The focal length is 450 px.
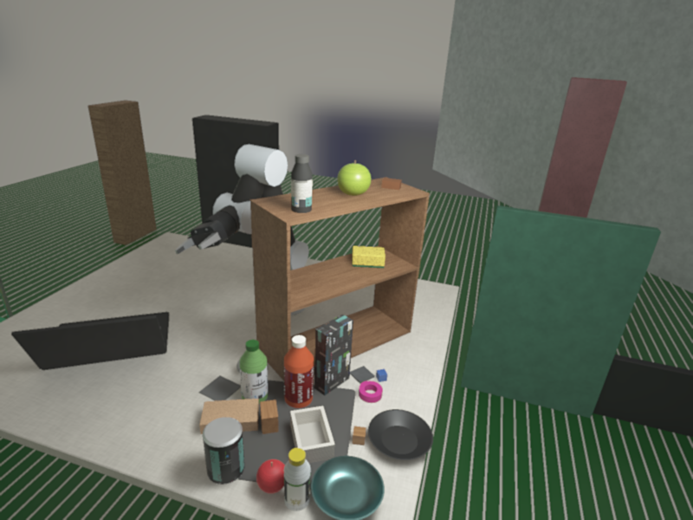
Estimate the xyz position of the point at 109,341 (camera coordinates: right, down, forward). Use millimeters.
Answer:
(-590, 204, 1131)

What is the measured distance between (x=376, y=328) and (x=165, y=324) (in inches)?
24.73

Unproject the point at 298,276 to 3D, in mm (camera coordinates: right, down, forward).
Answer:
(-127, 45, 1203)

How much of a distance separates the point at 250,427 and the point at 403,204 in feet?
2.29

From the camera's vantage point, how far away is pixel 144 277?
1619 millimetres

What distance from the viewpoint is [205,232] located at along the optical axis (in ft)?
3.61

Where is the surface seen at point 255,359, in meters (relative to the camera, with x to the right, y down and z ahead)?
(-0.208, 0.228, 1.043)

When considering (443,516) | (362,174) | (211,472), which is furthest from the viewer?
(443,516)

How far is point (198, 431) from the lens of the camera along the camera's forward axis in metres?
1.01

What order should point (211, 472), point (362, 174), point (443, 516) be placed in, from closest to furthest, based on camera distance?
point (211, 472) < point (362, 174) < point (443, 516)

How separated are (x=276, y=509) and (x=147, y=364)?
561 mm

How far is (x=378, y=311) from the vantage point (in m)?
1.47

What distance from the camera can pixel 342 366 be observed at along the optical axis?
114.1 cm

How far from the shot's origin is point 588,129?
2.02m

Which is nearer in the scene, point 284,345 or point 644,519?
point 284,345

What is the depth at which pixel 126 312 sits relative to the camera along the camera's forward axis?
1417mm

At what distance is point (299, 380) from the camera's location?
104.6 centimetres

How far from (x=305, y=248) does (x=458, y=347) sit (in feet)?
5.05

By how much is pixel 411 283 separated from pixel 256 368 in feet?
1.70

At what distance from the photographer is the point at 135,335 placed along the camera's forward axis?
3.731 ft

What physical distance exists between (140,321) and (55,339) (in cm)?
19.5

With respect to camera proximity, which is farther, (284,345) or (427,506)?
(427,506)

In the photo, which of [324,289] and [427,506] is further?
[427,506]
